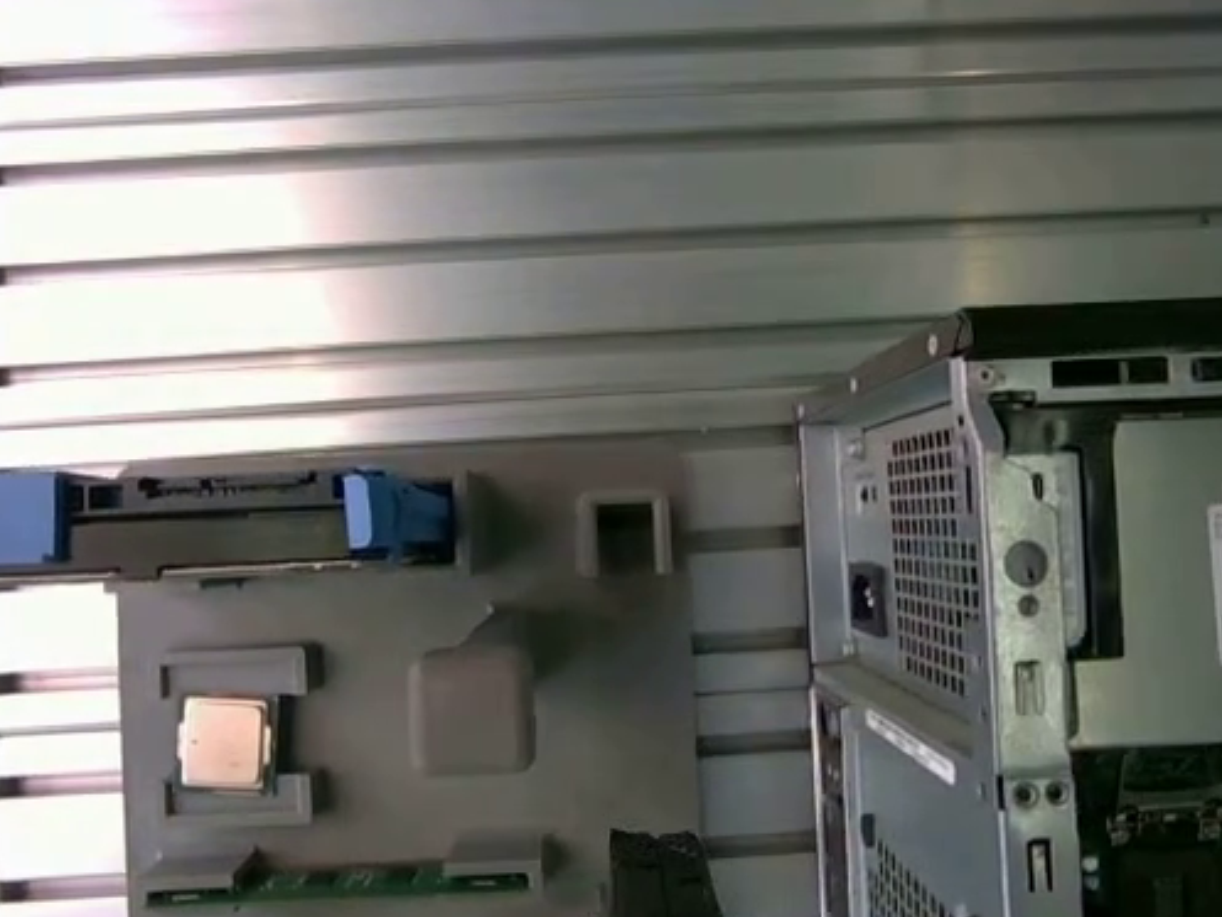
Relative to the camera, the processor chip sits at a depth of 35.4 centimetres.
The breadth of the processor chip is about 3.4 centimetres.
